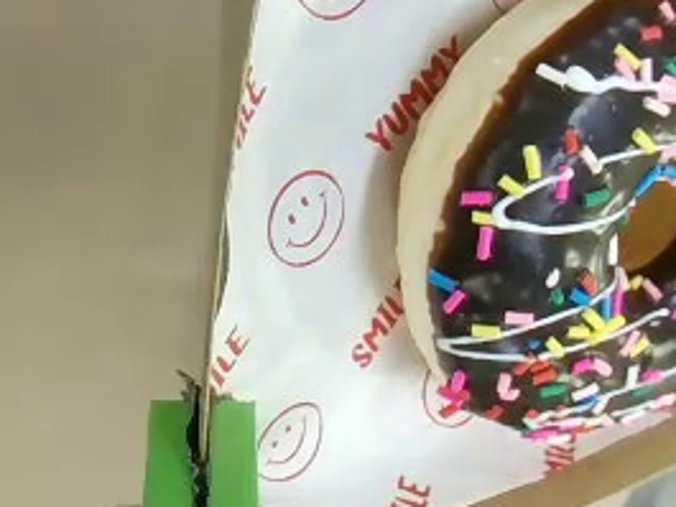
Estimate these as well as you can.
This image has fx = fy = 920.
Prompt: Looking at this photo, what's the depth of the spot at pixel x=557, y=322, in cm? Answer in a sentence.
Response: It's 17.2 cm away.

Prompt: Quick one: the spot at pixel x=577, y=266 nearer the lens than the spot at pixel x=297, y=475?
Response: yes

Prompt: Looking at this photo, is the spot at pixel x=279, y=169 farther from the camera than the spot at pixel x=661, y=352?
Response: no

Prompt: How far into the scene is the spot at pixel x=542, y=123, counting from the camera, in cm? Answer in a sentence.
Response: It's 15.1 cm away.

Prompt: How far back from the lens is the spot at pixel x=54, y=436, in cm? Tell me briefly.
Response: About 43.5 cm.

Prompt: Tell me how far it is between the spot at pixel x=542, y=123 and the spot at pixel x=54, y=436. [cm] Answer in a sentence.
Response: It comes to 35.1 cm.

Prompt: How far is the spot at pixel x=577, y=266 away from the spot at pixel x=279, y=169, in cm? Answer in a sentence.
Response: They're about 5.7 cm apart.

